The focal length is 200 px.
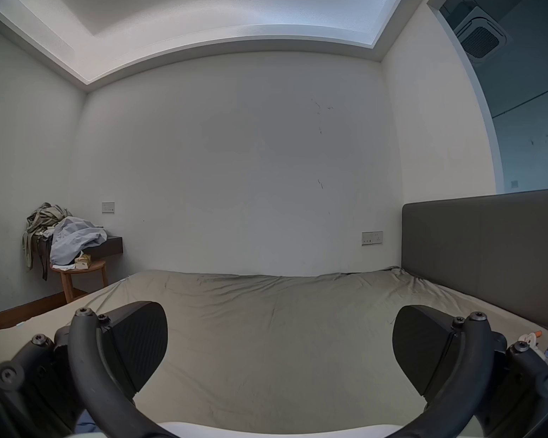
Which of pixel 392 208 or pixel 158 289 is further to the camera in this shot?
pixel 392 208

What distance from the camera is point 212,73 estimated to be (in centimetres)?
135.3

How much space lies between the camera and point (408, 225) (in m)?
1.216

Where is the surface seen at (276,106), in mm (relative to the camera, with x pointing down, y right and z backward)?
(-841, 15, -1346)

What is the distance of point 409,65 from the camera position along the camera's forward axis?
95.2 cm

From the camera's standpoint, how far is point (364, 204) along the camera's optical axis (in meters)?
1.343

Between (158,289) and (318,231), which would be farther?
(318,231)

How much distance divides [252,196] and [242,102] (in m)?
0.734

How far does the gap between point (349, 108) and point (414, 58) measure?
0.672 meters

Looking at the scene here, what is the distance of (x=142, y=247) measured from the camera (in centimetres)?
138.4

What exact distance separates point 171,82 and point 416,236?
229.8cm

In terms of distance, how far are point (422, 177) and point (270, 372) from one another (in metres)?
1.390

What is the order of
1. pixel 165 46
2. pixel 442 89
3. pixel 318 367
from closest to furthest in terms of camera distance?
pixel 318 367 → pixel 442 89 → pixel 165 46

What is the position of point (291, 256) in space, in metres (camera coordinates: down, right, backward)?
(0.256, 0.120, -1.360)

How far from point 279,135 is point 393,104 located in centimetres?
102.7

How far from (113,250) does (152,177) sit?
0.668 metres

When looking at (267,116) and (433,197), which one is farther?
(267,116)

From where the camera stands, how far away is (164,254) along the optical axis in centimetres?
137.9

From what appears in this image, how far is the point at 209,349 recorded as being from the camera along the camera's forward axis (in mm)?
552

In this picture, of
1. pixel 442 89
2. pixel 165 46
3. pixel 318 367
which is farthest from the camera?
pixel 165 46

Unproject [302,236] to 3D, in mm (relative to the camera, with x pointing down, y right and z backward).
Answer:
(123, 196, -1357)

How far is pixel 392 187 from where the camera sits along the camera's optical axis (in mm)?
1333

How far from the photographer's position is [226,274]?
136.8cm
